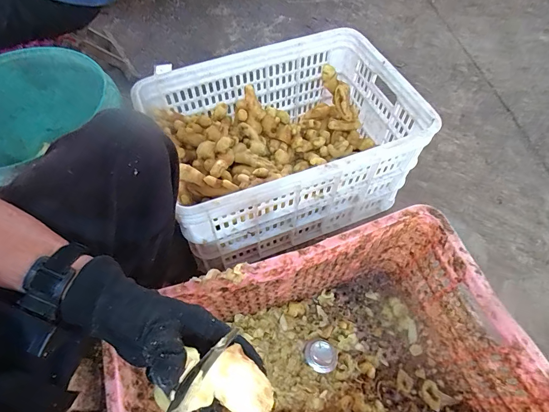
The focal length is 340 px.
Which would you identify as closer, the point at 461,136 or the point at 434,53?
the point at 461,136

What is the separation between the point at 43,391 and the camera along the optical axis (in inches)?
13.99

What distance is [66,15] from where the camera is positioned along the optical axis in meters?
0.81

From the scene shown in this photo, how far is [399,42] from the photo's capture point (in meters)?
1.17

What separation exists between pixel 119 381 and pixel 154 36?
3.910 feet

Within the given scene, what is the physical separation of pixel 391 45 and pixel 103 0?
2.941 ft

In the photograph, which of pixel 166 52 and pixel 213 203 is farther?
pixel 166 52

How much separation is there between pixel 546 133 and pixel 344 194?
0.70 meters

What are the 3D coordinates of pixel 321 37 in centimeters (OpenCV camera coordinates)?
(10.7, -38.7, 78.5)

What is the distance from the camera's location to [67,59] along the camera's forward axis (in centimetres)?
65.6

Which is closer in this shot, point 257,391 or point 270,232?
point 257,391

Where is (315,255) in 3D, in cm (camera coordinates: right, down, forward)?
(6.2, 7.4, 51.3)

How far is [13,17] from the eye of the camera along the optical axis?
740 mm

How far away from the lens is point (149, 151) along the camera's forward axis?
1.375 feet

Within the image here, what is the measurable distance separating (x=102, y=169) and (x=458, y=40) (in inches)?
50.62

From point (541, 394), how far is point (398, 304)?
292 mm

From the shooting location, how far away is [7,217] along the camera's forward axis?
1.092ft

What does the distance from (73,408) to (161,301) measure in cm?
43.2

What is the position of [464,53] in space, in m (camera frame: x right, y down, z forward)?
(0.642, -0.516, 1.154)

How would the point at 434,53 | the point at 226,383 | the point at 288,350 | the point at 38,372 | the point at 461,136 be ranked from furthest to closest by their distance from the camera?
the point at 434,53 → the point at 461,136 → the point at 288,350 → the point at 38,372 → the point at 226,383

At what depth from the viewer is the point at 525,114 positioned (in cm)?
101.3

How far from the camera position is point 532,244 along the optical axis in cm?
80.6

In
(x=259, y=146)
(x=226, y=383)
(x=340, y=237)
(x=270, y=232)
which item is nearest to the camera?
(x=226, y=383)
